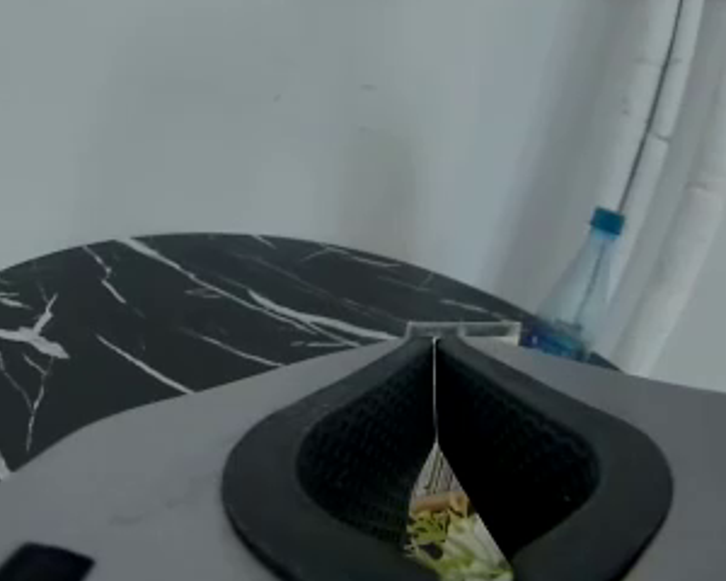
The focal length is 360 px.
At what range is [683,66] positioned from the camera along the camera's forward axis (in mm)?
435

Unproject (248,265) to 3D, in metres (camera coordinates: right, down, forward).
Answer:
(-0.160, -0.031, 0.520)

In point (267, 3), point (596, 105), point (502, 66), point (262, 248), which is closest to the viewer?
point (267, 3)

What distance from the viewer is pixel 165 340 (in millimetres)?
356

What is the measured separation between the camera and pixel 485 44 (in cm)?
61.4

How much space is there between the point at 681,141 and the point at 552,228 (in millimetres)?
450

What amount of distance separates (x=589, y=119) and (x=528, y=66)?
0.782 ft

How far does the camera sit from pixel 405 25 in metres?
0.515

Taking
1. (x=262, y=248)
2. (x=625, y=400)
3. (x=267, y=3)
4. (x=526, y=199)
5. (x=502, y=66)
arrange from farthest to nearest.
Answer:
(x=526, y=199) → (x=502, y=66) → (x=262, y=248) → (x=267, y=3) → (x=625, y=400)

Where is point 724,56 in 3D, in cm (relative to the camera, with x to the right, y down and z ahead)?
(65.0, -36.4, 36.6)

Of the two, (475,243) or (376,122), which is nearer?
(376,122)

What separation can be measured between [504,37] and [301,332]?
0.729 meters

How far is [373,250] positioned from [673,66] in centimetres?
71.6

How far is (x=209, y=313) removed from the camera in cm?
41.1

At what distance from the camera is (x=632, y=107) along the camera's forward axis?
0.529 metres

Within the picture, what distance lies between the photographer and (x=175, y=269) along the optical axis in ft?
1.501

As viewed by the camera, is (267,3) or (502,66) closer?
(267,3)

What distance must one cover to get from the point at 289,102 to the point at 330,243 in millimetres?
264

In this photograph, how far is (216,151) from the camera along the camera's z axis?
0.500 metres

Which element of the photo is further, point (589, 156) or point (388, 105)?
point (589, 156)

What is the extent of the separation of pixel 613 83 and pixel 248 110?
89.9 cm

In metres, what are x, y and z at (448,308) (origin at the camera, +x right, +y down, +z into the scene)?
(0.128, 0.030, 0.560)

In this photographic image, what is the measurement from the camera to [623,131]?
556 mm
